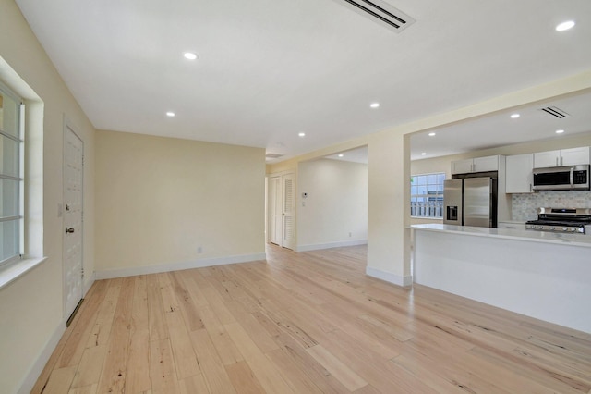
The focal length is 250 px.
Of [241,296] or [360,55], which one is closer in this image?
[360,55]

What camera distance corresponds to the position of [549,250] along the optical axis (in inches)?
113

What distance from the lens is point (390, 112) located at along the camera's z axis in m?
3.43

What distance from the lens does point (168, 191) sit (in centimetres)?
484

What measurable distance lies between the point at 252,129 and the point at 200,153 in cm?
147

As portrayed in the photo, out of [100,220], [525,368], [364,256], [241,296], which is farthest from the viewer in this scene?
[364,256]

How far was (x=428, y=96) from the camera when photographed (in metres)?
2.89

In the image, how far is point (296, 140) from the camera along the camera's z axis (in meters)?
4.99

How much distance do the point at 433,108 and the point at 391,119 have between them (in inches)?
23.6

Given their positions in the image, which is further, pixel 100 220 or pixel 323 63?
pixel 100 220

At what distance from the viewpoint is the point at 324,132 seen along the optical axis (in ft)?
14.7

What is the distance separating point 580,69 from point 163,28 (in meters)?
3.54

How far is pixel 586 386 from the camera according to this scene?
184cm

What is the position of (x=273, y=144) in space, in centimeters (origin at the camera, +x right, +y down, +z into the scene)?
(-47, -112, 543)

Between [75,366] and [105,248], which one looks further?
[105,248]

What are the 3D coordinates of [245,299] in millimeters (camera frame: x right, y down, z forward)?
(-688, 1394, 3449)

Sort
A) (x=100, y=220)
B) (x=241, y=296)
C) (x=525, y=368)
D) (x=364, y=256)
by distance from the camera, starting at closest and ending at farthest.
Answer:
(x=525, y=368)
(x=241, y=296)
(x=100, y=220)
(x=364, y=256)

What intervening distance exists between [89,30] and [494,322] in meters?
4.64

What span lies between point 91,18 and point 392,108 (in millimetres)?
3081

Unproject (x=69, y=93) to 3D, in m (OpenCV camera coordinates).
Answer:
(-2.54, -1.16, 2.84)

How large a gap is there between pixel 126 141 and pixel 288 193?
3.94 metres

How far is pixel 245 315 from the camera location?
116 inches

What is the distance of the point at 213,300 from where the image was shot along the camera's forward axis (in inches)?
134
